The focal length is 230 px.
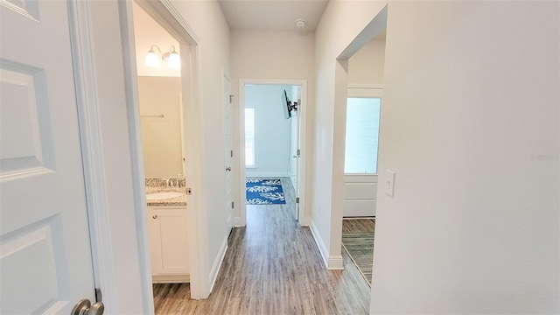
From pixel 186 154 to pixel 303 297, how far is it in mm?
1571

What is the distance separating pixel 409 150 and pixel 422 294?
0.61m

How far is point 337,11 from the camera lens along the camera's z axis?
2127 mm

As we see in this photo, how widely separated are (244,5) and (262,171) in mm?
4808

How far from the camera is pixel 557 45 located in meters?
0.50

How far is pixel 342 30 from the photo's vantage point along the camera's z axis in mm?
1966

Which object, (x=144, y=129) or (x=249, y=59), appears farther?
(x=249, y=59)

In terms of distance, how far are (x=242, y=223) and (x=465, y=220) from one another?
9.91 feet

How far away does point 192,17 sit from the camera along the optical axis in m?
1.66

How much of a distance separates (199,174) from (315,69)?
2216 millimetres

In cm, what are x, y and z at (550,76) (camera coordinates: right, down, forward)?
(61, -18, 51)

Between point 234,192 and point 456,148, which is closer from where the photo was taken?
point 456,148

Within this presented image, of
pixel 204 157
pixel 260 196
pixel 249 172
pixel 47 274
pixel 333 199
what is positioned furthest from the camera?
pixel 249 172

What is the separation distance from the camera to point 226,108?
2832 millimetres

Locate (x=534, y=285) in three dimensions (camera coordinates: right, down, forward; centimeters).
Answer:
(62, 31, 56)

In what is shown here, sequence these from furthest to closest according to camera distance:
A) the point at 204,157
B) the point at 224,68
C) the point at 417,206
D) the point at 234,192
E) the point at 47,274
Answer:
1. the point at 234,192
2. the point at 224,68
3. the point at 204,157
4. the point at 417,206
5. the point at 47,274

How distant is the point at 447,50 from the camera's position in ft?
2.65

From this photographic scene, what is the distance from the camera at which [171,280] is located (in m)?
2.11

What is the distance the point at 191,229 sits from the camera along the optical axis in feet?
5.94

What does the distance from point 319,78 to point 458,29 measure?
7.27ft

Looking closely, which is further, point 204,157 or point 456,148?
point 204,157

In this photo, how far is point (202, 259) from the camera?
1871mm

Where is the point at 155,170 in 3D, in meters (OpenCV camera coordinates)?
(-1.35, 0.14, 2.45)
